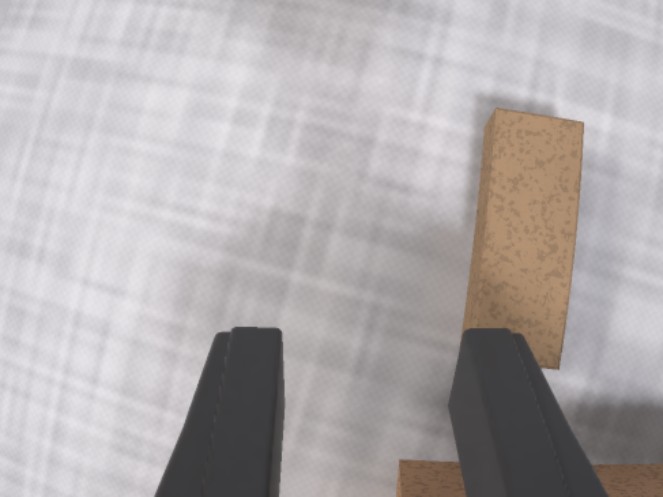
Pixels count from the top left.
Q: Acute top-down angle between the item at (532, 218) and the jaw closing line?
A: about 83 deg
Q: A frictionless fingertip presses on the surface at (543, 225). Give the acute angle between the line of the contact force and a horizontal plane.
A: about 90 deg
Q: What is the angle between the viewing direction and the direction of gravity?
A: about 6 deg
